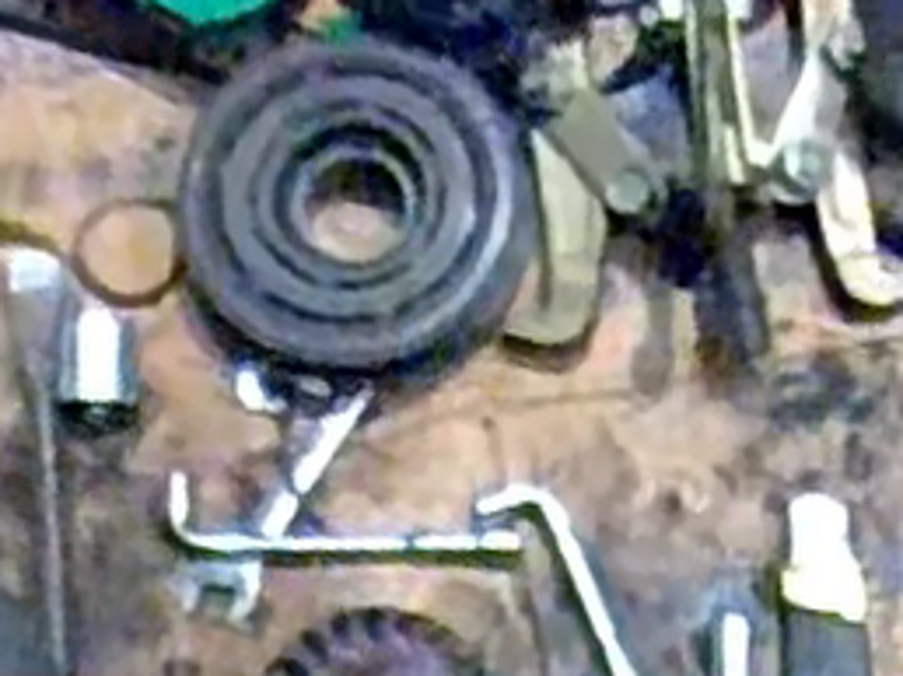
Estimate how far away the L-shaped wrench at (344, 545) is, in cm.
74.7
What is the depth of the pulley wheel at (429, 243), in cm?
74.7
